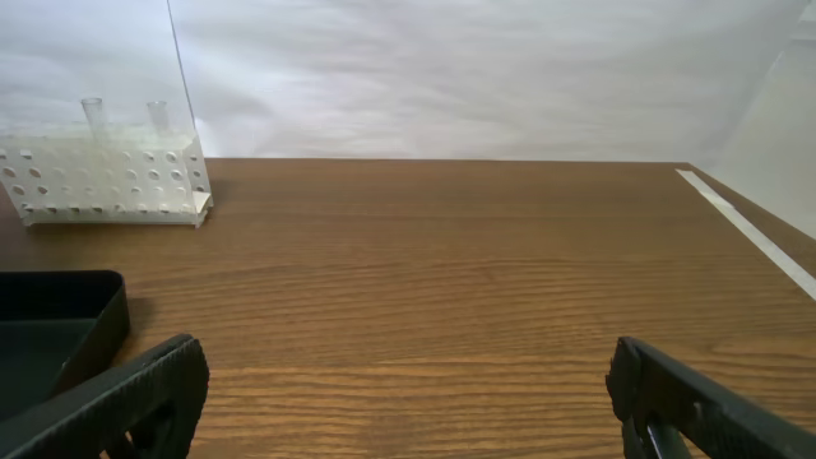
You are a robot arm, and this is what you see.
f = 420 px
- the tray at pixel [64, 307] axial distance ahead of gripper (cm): 15
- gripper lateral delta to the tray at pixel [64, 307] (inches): 11 left
